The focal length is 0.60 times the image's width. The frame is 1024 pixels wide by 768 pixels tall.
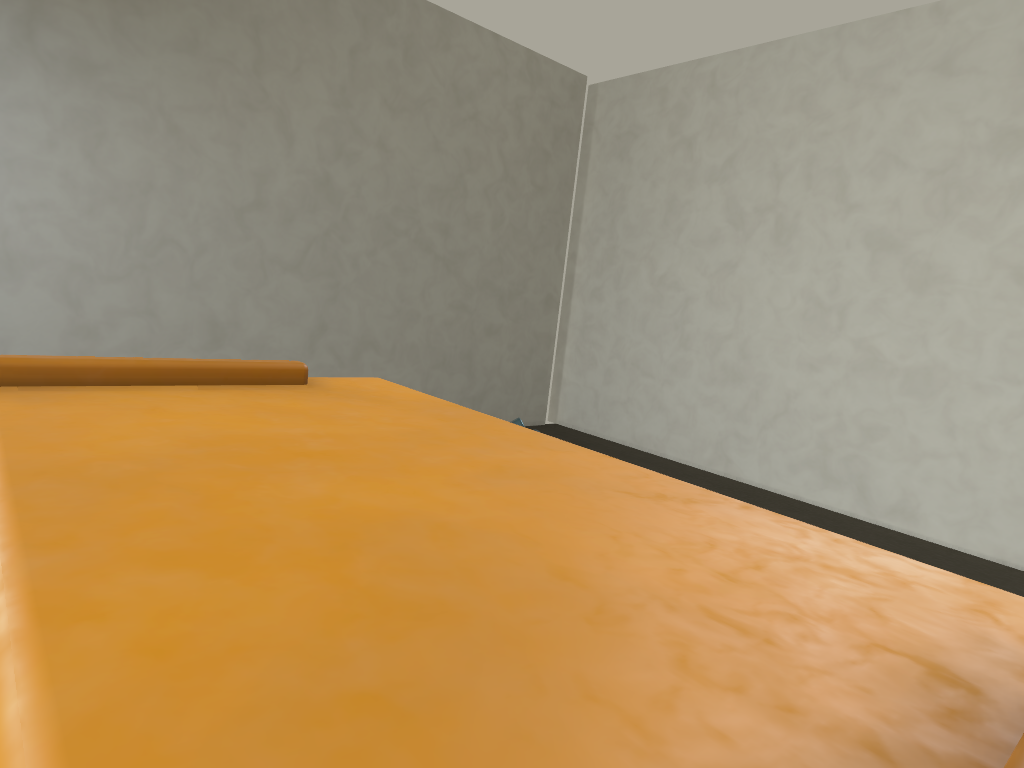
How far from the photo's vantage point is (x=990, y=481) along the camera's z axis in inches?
245.91

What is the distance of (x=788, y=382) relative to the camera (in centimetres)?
776.9

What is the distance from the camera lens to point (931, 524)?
6628mm

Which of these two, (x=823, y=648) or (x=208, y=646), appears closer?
(x=208, y=646)

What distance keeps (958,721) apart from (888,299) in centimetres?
783.7

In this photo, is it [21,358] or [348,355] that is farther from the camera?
[348,355]

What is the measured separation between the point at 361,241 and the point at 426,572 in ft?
26.163

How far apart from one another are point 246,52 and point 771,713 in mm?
7916

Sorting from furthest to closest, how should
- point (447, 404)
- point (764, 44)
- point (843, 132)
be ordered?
point (764, 44) > point (843, 132) > point (447, 404)

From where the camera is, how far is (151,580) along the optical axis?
0.971 feet

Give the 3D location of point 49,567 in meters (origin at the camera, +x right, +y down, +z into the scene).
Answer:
(-0.219, 0.087, 0.297)

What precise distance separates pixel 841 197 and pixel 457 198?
4.802m

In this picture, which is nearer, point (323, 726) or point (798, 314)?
point (323, 726)

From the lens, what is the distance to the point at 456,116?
8436mm

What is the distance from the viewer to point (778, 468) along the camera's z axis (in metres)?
7.869

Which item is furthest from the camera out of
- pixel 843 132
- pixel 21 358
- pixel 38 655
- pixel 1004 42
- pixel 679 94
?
pixel 679 94

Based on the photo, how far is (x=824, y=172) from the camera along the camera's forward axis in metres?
7.434

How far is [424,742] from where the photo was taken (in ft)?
0.691

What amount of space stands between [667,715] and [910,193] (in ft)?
26.495

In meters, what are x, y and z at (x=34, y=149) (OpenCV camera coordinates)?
(-4.308, -2.116, 5.661)

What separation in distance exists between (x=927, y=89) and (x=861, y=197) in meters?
1.189

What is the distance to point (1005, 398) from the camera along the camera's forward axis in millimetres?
6153

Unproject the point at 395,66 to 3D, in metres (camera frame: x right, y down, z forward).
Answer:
(-1.439, -3.922, 7.751)
